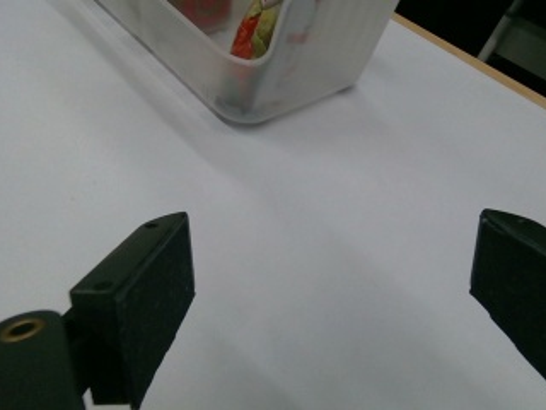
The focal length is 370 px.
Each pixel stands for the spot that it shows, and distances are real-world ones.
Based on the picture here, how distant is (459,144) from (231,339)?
222 millimetres

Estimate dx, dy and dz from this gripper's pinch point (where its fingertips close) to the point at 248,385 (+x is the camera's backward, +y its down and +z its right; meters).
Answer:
(-0.036, 0.065, -0.027)

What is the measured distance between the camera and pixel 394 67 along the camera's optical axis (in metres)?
0.327

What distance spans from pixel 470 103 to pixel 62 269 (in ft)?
1.063

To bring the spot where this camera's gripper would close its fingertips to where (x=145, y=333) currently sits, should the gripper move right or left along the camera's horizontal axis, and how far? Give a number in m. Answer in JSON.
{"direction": "left", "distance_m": 0.041}

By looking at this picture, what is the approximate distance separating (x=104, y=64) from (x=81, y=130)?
0.067 metres

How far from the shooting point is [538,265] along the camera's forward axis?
2.83 inches

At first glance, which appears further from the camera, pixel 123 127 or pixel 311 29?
pixel 123 127

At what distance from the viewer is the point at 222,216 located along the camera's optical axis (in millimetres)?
196

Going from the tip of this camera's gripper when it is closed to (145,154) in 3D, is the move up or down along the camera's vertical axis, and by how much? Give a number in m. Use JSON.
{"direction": "up", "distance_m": 0.035}

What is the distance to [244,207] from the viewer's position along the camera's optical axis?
202 millimetres

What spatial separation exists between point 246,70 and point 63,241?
121 millimetres

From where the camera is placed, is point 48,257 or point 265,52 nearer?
point 48,257

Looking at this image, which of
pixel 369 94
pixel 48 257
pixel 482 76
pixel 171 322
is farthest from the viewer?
pixel 482 76

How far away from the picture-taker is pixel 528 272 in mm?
75

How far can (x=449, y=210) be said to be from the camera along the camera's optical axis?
22.6cm

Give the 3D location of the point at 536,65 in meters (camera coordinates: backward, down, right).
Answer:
(-1.388, -0.552, 1.046)

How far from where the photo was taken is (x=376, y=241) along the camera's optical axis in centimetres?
20.2

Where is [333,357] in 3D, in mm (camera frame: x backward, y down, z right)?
(-158, 66, 26)

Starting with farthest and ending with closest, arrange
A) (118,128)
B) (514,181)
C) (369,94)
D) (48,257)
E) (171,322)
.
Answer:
(369,94) > (514,181) > (118,128) > (48,257) > (171,322)

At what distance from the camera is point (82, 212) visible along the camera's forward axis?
0.185 meters

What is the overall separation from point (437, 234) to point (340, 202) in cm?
6.1

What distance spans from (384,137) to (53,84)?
218 mm

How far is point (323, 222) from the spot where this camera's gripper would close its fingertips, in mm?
93

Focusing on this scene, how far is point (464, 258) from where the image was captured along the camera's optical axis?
0.671 feet

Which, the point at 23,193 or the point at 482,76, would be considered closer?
the point at 23,193

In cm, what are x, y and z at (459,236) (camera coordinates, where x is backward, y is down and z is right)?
(-21.4, 1.9, 11.2)
